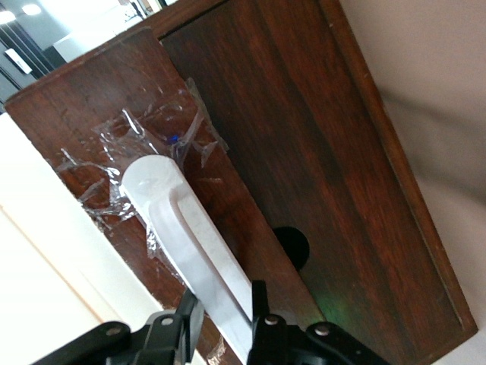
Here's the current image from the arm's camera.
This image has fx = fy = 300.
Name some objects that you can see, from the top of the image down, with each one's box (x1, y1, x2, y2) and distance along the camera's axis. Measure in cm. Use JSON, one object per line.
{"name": "dark wooden cabinet", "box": [7, 0, 476, 364], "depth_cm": 22.0}
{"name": "clear plastic wrap", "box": [56, 80, 228, 265], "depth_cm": 15.2}
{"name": "clear plastic wrap", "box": [146, 226, 186, 287], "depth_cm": 16.5}

